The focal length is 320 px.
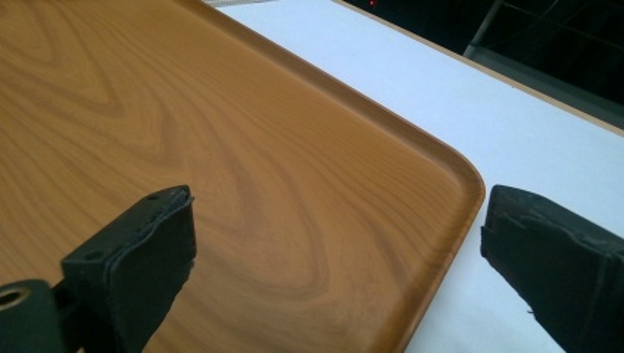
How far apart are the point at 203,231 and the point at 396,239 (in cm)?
9.0

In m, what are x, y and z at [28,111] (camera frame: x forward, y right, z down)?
(0.160, -0.143, -0.033)

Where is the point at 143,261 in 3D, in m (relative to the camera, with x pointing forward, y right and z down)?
(0.065, -0.034, 0.017)

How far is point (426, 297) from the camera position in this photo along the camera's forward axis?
0.407 feet

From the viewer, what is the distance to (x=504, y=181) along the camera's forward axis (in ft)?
0.735

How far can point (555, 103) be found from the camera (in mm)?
382

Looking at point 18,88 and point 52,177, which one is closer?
point 52,177

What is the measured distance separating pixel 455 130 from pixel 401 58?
132 millimetres

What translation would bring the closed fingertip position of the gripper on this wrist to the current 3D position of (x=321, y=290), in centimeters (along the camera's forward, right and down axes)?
(1.5, -0.5, 3.9)

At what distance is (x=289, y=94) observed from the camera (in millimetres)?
231

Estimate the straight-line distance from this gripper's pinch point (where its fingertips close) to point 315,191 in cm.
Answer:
5.4

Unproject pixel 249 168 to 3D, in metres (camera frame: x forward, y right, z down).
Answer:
(0.167, -0.032, -0.004)

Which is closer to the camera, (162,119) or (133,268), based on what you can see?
(133,268)

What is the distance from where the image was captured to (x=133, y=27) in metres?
0.251

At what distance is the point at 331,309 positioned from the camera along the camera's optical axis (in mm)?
123

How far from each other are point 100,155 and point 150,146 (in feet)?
0.073

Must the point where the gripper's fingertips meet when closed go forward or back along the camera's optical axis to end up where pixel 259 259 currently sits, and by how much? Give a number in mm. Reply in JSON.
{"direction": "forward", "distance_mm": 19}

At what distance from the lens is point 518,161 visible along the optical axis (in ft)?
0.819

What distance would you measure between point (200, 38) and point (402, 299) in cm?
24.8

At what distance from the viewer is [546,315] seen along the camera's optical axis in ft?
0.236

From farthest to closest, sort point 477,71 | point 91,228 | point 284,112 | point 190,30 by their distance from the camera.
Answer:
1. point 477,71
2. point 190,30
3. point 284,112
4. point 91,228

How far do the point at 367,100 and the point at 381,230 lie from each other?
0.365 ft

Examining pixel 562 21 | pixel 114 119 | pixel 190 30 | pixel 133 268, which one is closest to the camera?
pixel 133 268

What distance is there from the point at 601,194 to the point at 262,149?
258 millimetres

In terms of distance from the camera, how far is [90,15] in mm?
248

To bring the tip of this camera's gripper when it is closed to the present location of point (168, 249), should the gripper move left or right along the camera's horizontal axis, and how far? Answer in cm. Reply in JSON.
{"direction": "left", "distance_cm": 4.2}
